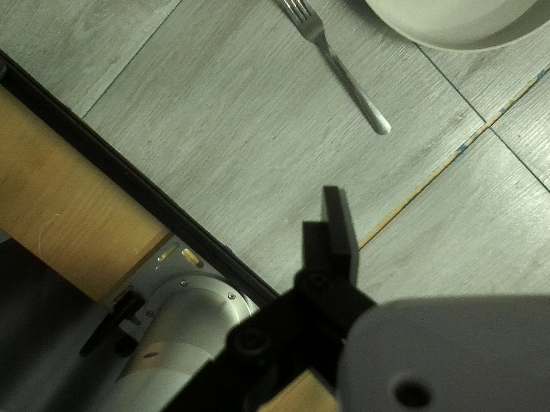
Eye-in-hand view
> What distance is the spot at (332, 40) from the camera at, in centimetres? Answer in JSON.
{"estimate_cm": 41.2}
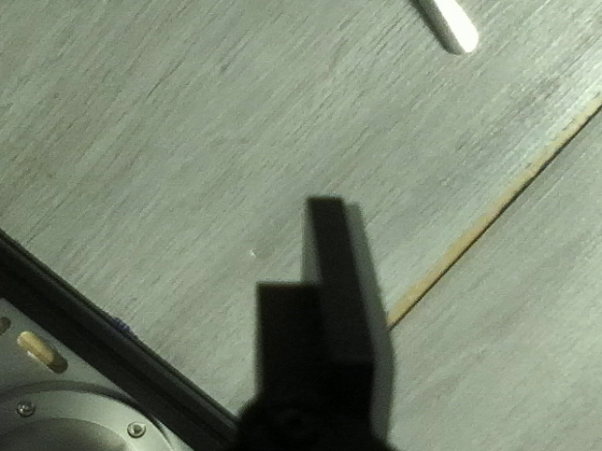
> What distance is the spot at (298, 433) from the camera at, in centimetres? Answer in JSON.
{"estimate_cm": 10.4}
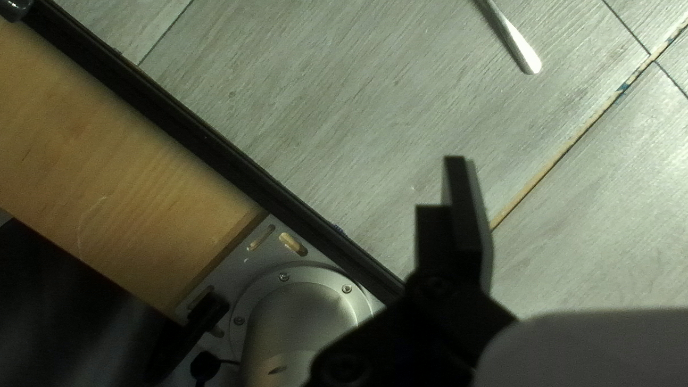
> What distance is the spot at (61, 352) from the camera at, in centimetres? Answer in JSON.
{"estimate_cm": 73.2}
